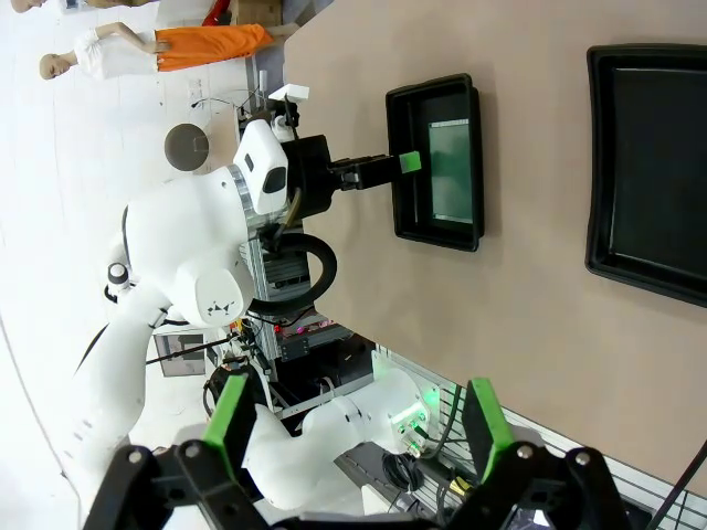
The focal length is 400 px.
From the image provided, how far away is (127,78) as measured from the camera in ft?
8.272

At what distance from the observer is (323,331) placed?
2.032 metres

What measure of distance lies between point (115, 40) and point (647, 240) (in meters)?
2.386

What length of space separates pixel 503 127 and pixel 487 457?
0.358 m

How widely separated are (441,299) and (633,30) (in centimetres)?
39.6

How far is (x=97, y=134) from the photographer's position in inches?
97.99

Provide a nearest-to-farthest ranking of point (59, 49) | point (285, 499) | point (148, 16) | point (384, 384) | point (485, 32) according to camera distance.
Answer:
point (485, 32) → point (285, 499) → point (384, 384) → point (59, 49) → point (148, 16)

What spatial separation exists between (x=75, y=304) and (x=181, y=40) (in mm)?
2143

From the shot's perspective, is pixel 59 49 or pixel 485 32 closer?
pixel 485 32

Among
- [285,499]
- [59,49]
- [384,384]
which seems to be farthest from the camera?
[59,49]

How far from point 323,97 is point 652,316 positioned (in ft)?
1.959

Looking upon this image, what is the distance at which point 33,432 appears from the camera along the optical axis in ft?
7.902

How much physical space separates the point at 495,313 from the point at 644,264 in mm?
195

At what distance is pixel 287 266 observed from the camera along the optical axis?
8.126ft

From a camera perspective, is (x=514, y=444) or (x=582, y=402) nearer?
(x=514, y=444)

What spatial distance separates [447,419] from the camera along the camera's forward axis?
76.7 cm

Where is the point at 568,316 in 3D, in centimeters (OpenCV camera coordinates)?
(21.4, 4.1, 35.4)

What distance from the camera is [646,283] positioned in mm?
249

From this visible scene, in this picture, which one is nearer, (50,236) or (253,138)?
(253,138)

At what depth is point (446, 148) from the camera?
44.2 cm

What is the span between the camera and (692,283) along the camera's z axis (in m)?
0.225

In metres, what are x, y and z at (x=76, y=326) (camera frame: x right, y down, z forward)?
(-2.232, 0.412, 2.609)

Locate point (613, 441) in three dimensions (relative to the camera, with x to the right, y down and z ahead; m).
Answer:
(0.269, 0.172, 0.321)
